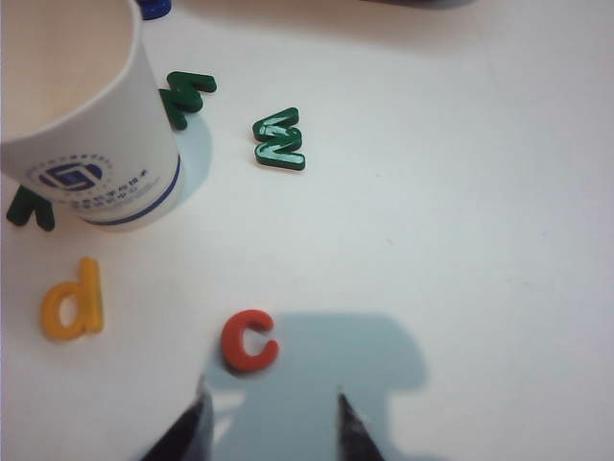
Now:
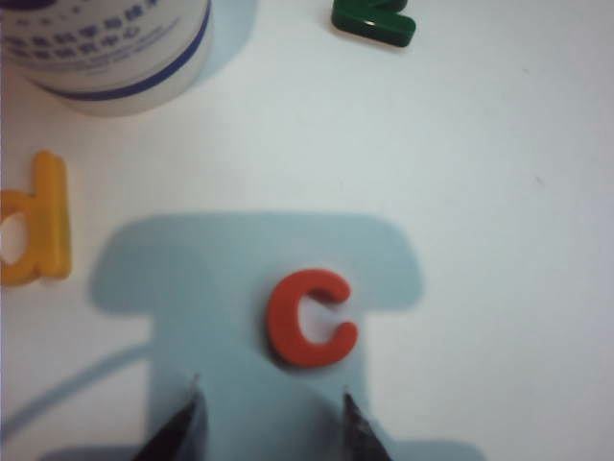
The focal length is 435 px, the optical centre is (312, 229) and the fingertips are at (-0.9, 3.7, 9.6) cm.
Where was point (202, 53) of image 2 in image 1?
[178, 189]
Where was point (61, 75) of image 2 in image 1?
[96, 214]
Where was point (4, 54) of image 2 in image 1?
[67, 207]
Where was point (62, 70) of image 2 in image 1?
[97, 212]
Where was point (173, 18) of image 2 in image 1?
[155, 178]
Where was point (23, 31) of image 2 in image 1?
[78, 198]
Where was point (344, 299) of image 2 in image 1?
[270, 327]
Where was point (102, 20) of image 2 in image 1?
[117, 187]
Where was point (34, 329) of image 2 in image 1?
[83, 366]
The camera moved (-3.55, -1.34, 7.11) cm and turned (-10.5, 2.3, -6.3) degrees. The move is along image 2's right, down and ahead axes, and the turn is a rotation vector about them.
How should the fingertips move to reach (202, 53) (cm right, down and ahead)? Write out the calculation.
In image 1: (178, 189)
Lens distortion: small
With the camera's turn undone = (178, 189) rotated by (10.5, -2.3, 6.3) degrees = (163, 89)
Parallax in x = 163 - 202 = -39 px
Pixels from centre = 163 - 312 = -149 px
Depth = (focal length * move right - pixels from centre * move ahead) / parallax = (435 * (-3.55) - (-149) * 7.11) / (-39) = (-1544.25 - (-1059.39)) / (-39) = -484.86 / (-39) = 12.4 cm
Right of the camera = (x - centre x) * depth / focal length = (202 - 312) * 12.4 / 435 = -3.1 cm
Down from the camera = (y - centre y) * depth / focal length = (53 - 229) * 12.4 / 435 = -5.0 cm
From the fingertips = (right, down, depth) - fingertips = (-3.1, -5.0, 12.4) - (-0.9, 3.7, 9.6) = (-2.2, -8.7, 2.8) cm
Between the fingers? no
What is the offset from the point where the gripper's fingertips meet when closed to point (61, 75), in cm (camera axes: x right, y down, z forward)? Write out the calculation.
In image 1: (96, 214)
Lens distortion: small
With the camera's turn undone = (96, 214) rotated by (10.5, -2.3, 6.3) degrees = (75, 106)
Parallax in y = 106 - 75 = 31 px
Pixels from centre = 106 - 229 = -123 px
Depth = (focal length * move down - pixels from centre * move ahead) / parallax = (435 * (-1.34) - (-123) * 7.11) / 31 = (-582.9 - (-874.53)) / 31 = 291.63 / 31 = 9.4 cm
Right of the camera = (x - centre x) * depth / focal length = (61 - 312) * 9.4 / 435 = -5.4 cm
Down from the camera = (y - centre y) * depth / focal length = (75 - 229) * 9.4 / 435 = -3.3 cm
From the fingertips = (right, down, depth) - fingertips = (-5.4, -3.3, 9.4) - (-0.9, 3.7, 9.6) = (-4.5, -7.0, -0.2) cm
Between the fingers? no
